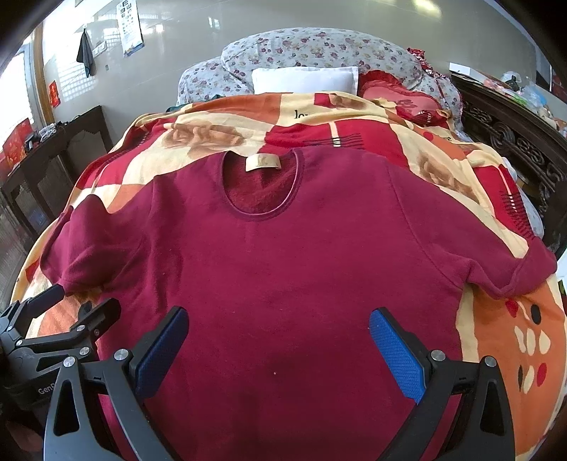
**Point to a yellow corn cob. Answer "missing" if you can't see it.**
missing

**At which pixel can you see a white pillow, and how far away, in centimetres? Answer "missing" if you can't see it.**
x=305, y=80, 61.2 centimeters

